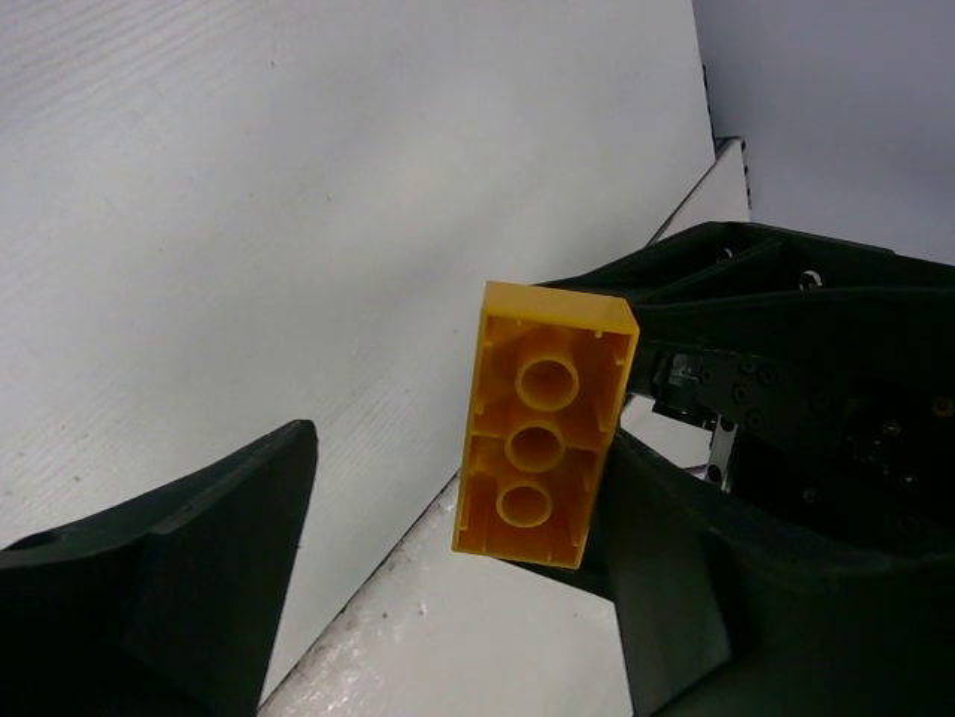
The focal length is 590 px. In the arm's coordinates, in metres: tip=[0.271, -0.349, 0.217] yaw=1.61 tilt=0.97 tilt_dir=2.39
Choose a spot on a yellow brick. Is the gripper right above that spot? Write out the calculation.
Yellow brick: pixel (545, 433)
Where the gripper would land: (450, 434)
Offset right in the image: about 0.003 m
Offset up in the image: about 0.007 m
Image right, in the arm's axes = (cos(yaw), sin(yaw)) = (cos(1.61), sin(1.61)) = (-0.039, 0.999)
Image up, in the arm's axes = (-sin(yaw), cos(yaw)) = (-0.999, -0.039)
Move = offset right * image right + offset up * image up = 0.003 * (-0.039, 0.999) + 0.007 * (-0.999, -0.039) = (-0.007, 0.003) m
Target = tip + move = (0.271, -0.349) + (-0.007, 0.003) = (0.264, -0.346) m
Distance to move = sqrt((-0.007)^2 + 0.003^2) = 0.008 m
Lined up (within 0.02 m)? 0.008 < 0.02, so yes
